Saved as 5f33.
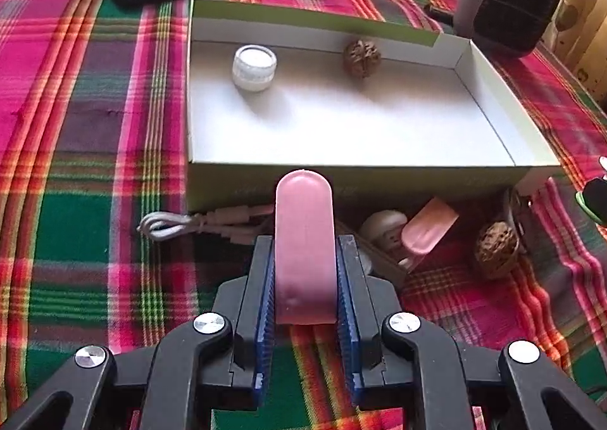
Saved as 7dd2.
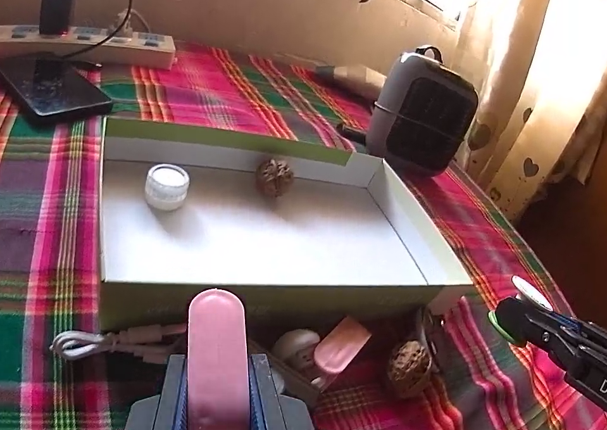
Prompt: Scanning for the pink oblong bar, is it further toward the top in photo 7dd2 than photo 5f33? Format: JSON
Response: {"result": "no"}

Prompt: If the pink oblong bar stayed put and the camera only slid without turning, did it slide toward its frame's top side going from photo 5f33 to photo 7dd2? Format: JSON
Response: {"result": "yes"}

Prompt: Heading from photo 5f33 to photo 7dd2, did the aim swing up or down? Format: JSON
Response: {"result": "up"}

